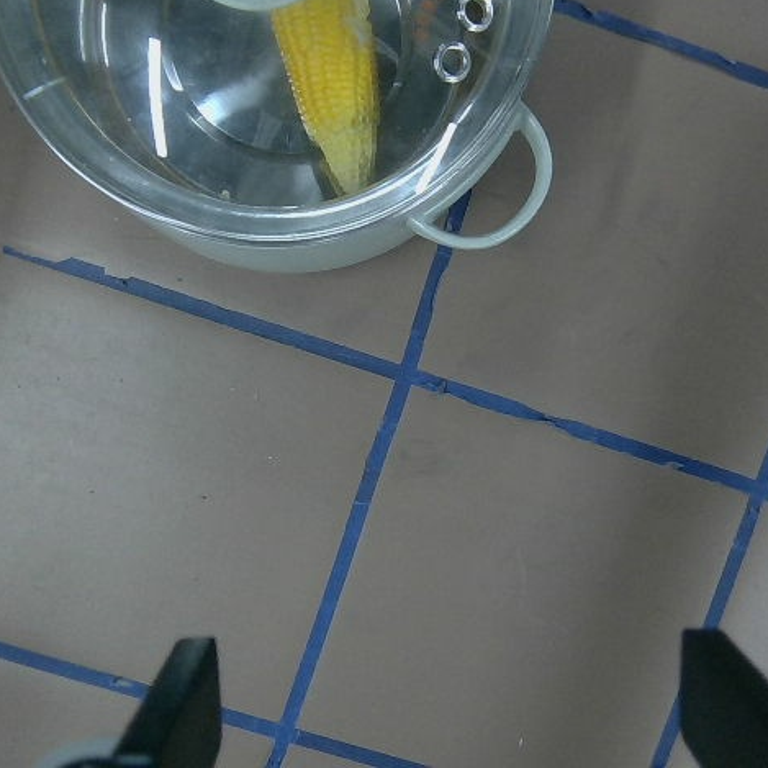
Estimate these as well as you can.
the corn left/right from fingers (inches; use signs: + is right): -1.7
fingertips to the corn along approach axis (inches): 8.8
